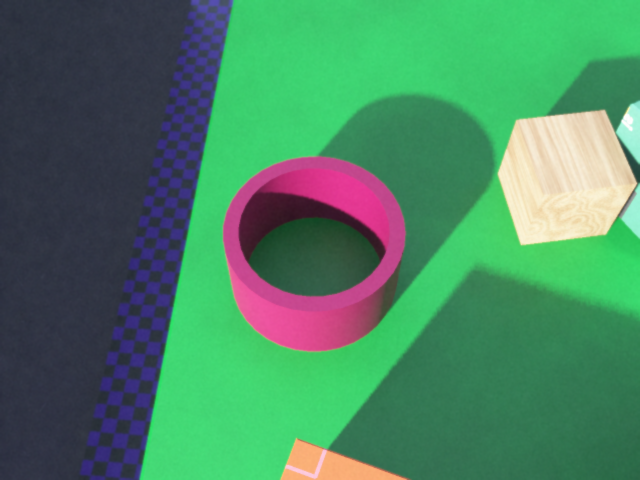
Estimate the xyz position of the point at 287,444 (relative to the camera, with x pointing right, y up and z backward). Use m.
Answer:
(-0.016, -0.101, -0.376)

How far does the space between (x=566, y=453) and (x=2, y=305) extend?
29.85 inches

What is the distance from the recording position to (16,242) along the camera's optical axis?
963 millimetres

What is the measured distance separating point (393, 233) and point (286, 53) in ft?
0.616

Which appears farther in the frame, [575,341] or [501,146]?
[501,146]

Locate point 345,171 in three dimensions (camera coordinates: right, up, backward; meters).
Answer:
(0.013, 0.036, -0.403)

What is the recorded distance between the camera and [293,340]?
39.2 centimetres

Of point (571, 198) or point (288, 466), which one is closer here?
point (288, 466)

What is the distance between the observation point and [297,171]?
40.4 cm

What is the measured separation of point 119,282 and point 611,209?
44.61 inches

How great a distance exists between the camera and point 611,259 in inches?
16.97

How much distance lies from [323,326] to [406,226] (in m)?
0.097

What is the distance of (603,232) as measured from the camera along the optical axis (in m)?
0.437

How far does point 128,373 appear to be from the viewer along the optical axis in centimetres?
135.5

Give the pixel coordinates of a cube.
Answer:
(564, 177)

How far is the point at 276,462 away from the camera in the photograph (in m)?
0.371

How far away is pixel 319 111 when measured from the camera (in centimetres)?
48.7

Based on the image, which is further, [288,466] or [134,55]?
[134,55]
